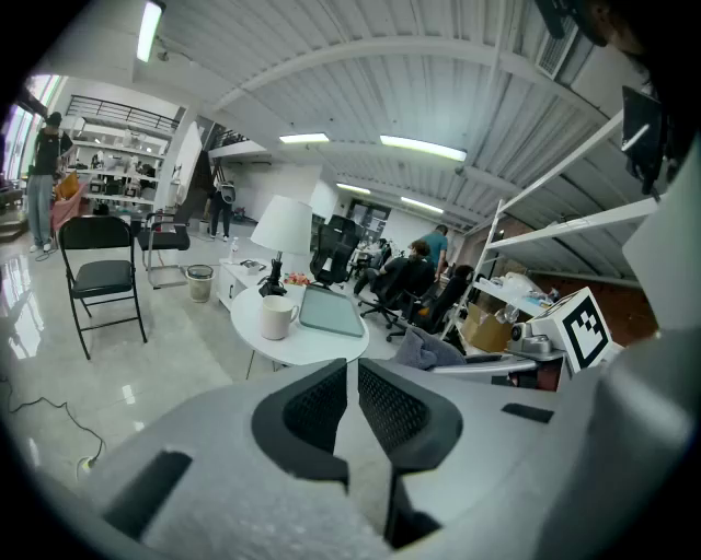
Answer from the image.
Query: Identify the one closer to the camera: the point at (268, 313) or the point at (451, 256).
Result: The point at (268, 313)
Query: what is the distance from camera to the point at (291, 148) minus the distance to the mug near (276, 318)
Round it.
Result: 310cm
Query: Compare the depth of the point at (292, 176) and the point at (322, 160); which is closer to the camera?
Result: The point at (322, 160)
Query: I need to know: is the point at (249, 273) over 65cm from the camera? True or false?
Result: True
